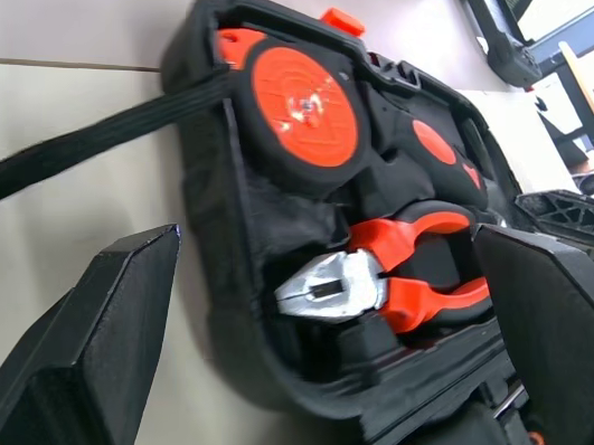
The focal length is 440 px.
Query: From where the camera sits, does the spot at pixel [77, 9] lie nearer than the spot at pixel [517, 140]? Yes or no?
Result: yes
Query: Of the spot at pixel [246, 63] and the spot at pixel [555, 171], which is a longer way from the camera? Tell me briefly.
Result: The more distant is the spot at pixel [555, 171].
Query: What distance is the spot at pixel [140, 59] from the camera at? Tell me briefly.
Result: It's 152 mm away.
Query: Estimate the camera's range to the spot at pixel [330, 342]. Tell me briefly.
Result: Approximately 139 mm.
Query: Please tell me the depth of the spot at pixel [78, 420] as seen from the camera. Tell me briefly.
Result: That's 62 mm.
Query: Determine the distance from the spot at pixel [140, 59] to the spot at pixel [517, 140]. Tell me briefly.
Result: About 472 mm, straight-line.
